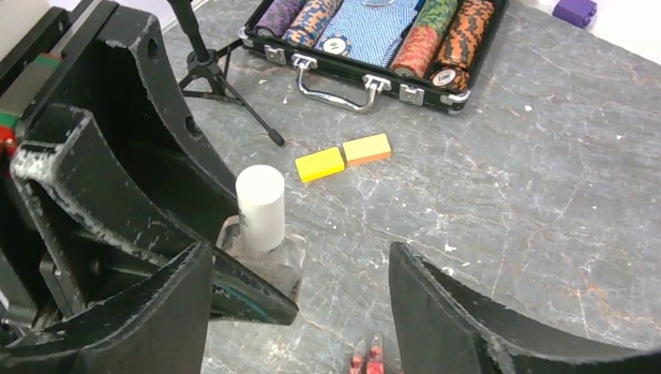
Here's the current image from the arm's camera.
Distance of the small black tripod at pixel [198, 38] from the lens?
A: 0.267m
B: 0.496m
C: 0.144m
B
What's the range from the camera to pixel [44, 64]?
A: 0.073m
B: 0.192m
C: 0.119m
D: 0.045m
C
What distance separates the bottle at pixel [261, 209] from the camera?
A: 0.244m
B: 0.147m
C: 0.088m
B
Camera distance of pixel [425, 83]?
A: 0.529m
B: 1.117m
A
How far from the camera would you say pixel [306, 233] is?
A: 0.794m
B: 0.490m
B
Depth of pixel [569, 84] from the viewer?
A: 0.940m
B: 0.563m
B
What's the distance from my viewpoint to pixel [17, 103]?
A: 0.030m
B: 0.057m
C: 0.207m
D: 0.109m
D
